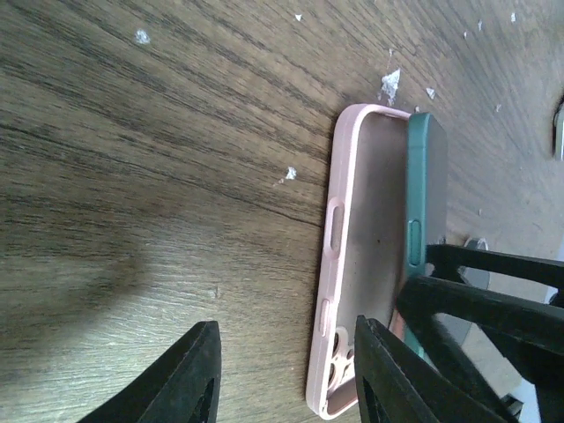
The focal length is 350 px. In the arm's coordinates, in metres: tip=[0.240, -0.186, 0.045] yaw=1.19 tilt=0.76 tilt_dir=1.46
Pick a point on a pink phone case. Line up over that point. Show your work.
Pink phone case: at (363, 238)
Spot straight below the gripper: (213, 293)
Offset right in the image ≈ 0.075 m
Offset up in the image ≈ 0.005 m
Image right, in the arm's axes = (cos(yaw), sin(yaw)) = (cos(1.19), sin(1.19)) = (0.372, 0.928)
Image up, in the arm's axes = (-sin(yaw), cos(yaw)) = (-0.928, 0.372)
Move = offset right · image right + offset up · image up = 0.075 · (0.372, 0.928) + 0.005 · (-0.928, 0.372) = (0.023, 0.071) m
Goal = tip + move = (0.240, -0.186) + (0.023, 0.071) = (0.263, -0.115) m
Length of the move = √(0.023² + 0.071²) = 0.075 m
Already lined up (within 0.02 m)? 0.075 ≥ 0.02, so no
